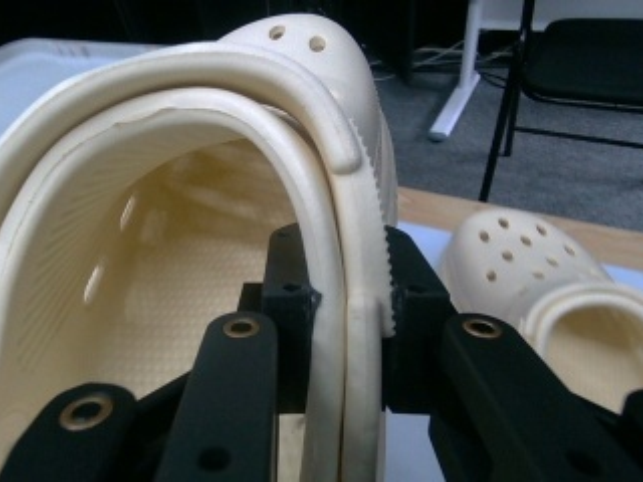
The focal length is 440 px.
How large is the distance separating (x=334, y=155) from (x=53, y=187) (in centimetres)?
5.8

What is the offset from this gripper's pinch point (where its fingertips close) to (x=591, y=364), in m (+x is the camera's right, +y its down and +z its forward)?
(0.161, 0.068, 0.161)

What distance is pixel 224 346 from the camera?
0.065 metres

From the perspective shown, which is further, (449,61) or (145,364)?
(449,61)

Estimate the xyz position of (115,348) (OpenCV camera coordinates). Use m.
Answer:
(-0.064, 0.034, 0.132)

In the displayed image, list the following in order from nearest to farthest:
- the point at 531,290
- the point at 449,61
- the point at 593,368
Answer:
the point at 531,290
the point at 593,368
the point at 449,61

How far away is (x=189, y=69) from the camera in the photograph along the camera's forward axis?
3.26 inches

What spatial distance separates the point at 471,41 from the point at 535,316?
170.5cm

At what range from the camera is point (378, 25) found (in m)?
1.666

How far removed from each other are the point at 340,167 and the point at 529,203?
138.0 cm

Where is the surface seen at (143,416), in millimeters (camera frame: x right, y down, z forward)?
(-25, 25, 60)

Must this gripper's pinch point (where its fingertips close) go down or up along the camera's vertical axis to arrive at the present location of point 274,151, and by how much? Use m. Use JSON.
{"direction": "up", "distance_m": 0.023}

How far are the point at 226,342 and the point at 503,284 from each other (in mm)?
233

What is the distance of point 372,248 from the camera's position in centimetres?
8.1

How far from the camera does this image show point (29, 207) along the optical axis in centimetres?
8.6

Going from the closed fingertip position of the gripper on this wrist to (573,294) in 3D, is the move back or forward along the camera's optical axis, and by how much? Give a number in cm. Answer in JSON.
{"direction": "forward", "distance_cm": 10.4}

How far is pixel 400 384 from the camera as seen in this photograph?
0.256 feet

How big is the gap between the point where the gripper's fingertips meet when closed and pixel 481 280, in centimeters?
19.2

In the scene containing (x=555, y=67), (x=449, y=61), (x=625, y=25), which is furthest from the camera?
(x=449, y=61)

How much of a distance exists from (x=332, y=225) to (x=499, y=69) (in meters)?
2.073

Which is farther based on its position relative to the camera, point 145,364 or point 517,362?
point 145,364

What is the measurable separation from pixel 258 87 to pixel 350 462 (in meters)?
0.070

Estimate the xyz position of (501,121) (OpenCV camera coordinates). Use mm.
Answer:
(439, -294, 1100)

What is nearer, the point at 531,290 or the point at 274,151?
the point at 274,151

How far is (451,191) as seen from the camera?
1.388 meters

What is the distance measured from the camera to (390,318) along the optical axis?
0.079 meters

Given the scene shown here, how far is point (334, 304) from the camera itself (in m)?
0.079
